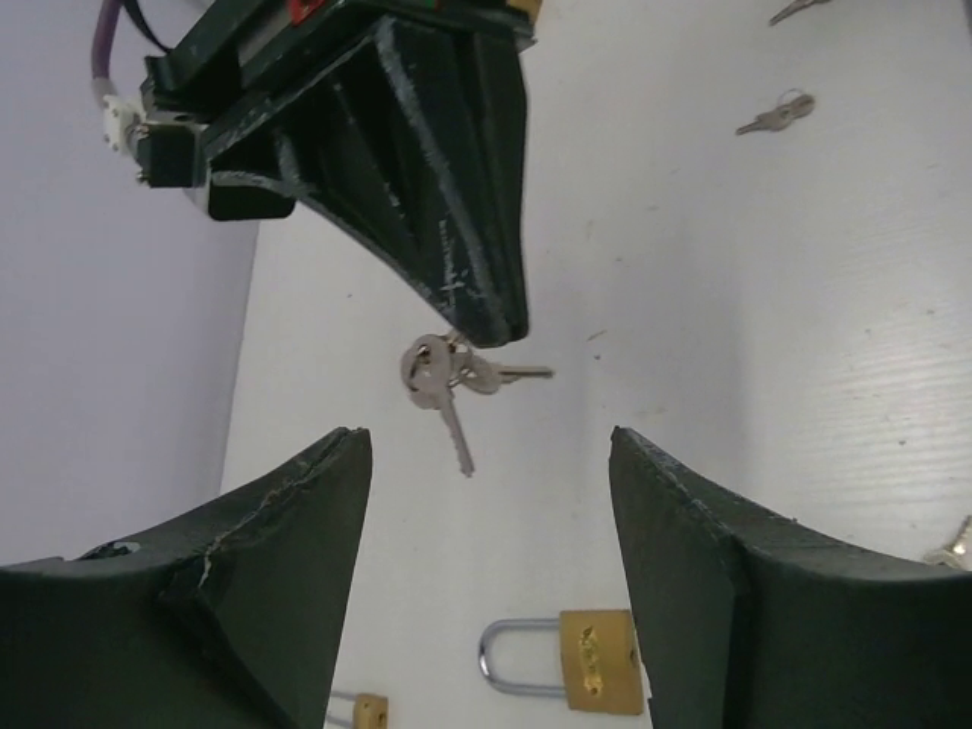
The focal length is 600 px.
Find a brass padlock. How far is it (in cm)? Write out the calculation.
Pixel: (599, 646)
Edges: (561, 612), (561, 697)
Apparent size = 697 - 612 = 85 px
Real size: about 5.5 cm
Distance = focal length * real size / apparent size = 600 * 5.5 / 85 = 38.8 cm
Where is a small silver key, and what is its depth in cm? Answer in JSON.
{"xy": [778, 120], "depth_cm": 38.0}
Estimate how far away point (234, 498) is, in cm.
9.7
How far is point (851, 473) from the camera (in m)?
0.311
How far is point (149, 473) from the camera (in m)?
0.628
